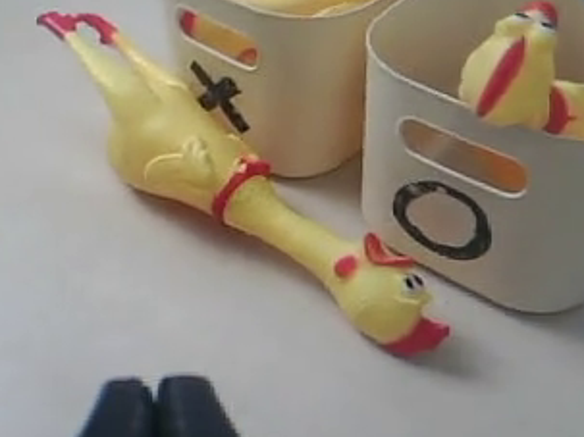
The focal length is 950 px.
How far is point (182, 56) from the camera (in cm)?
68.7
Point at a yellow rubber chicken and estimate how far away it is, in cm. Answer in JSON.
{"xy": [168, 147], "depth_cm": 62.3}
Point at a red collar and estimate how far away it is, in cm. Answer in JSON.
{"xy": [249, 166], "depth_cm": 61.6}
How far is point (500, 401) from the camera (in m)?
0.538
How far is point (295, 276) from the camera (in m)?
0.618
